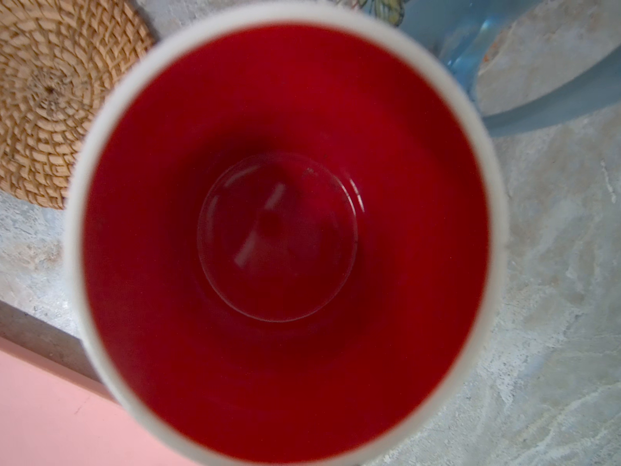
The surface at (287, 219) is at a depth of 13 cm.
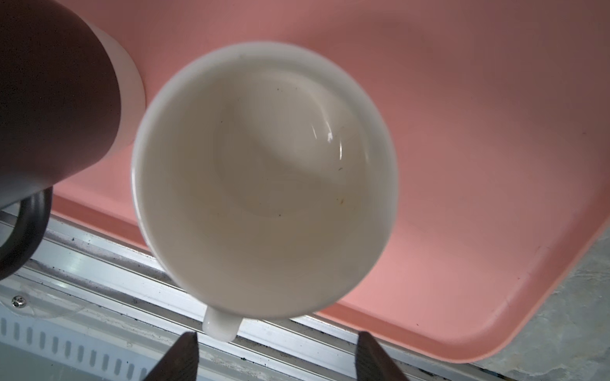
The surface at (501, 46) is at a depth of 15 cm.
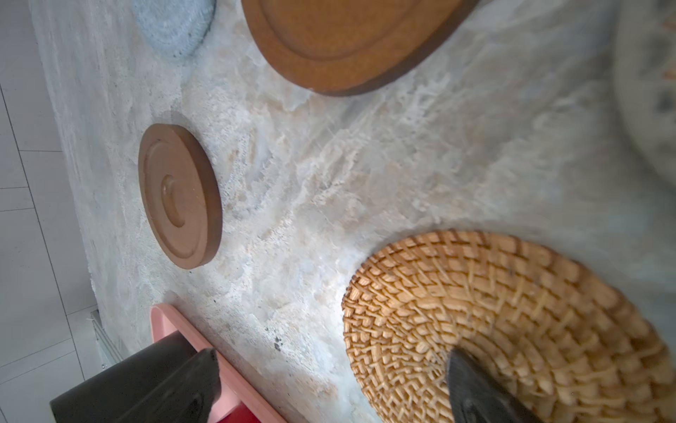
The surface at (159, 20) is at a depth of 16 cm.
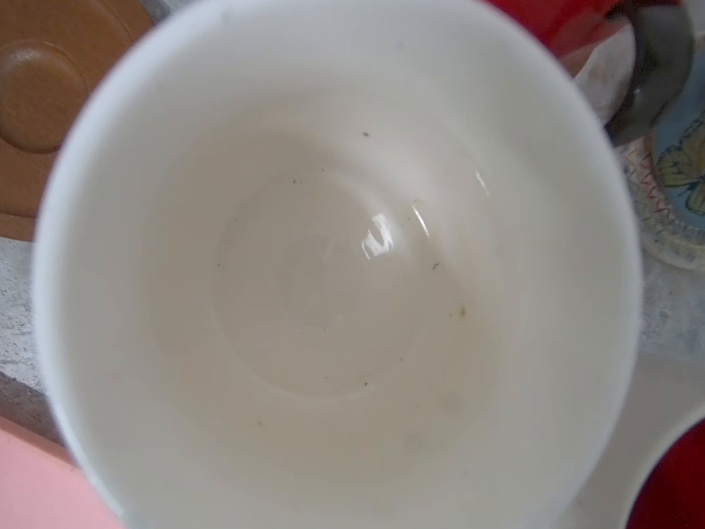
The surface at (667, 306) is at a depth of 20 cm.
